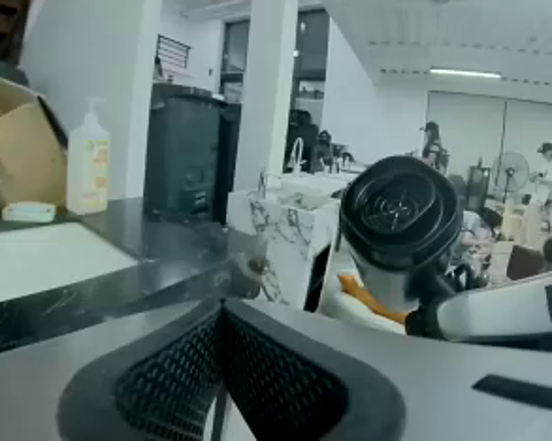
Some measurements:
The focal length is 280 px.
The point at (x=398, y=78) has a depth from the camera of 16.0 ft.
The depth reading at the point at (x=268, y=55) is 5.0 ft.
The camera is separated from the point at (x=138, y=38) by 3.0 ft.
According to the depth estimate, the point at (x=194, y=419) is 0.3 ft from the camera.
